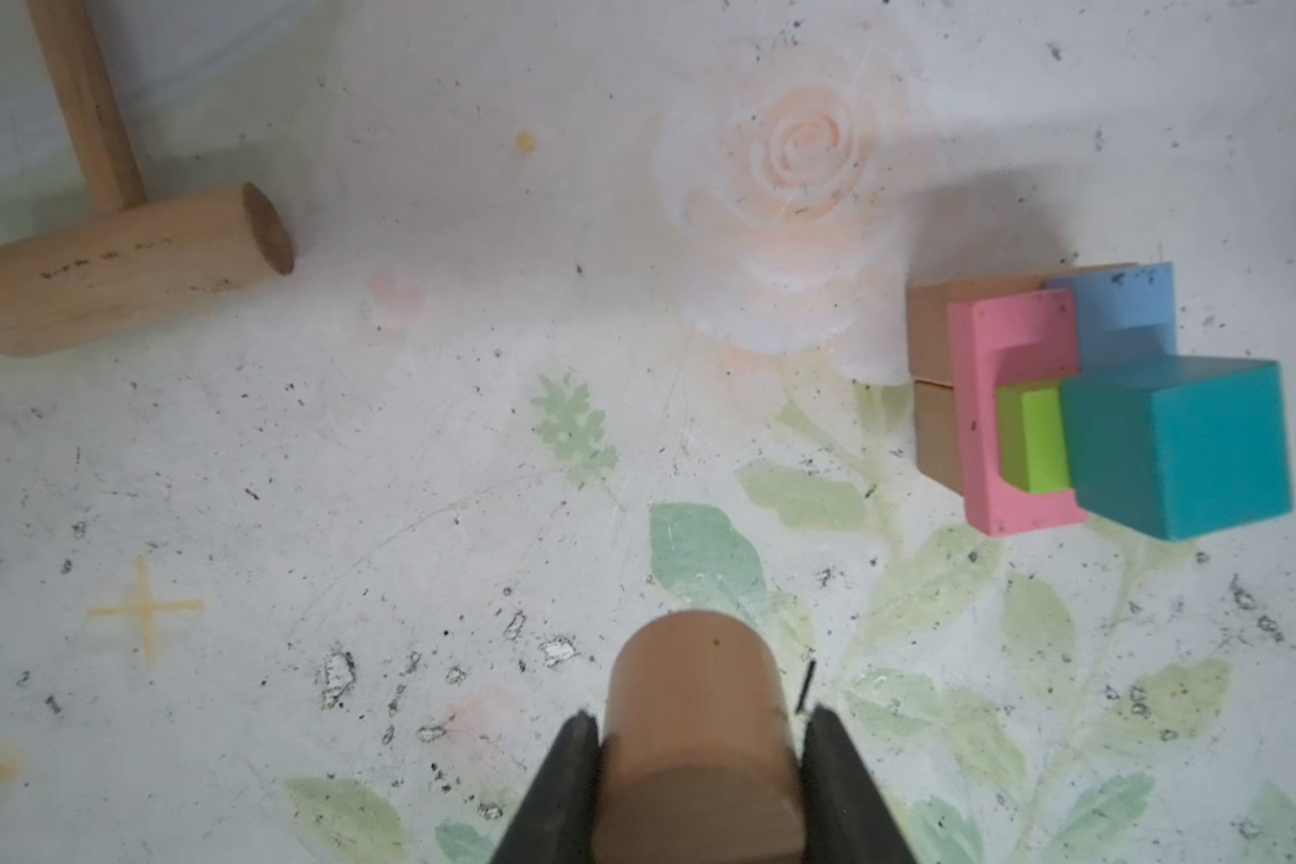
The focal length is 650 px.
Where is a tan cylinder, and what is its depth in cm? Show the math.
Location: (696, 846)
Edges: (602, 761), (798, 782)
Size in pixels = √((798 - 602)² + (782 - 761)²) = 197 px
Physical size ≈ 2.5 cm
Depth = focal length × physical size / size in pixels = 650 × 2.5 / 197 = 8.2 cm
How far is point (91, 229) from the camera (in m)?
0.17
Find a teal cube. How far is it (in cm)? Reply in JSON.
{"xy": [1176, 429], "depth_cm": 12.9}
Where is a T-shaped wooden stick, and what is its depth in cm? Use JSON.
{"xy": [56, 290], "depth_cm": 16.4}
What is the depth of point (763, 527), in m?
0.21
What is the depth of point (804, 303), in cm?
20.9
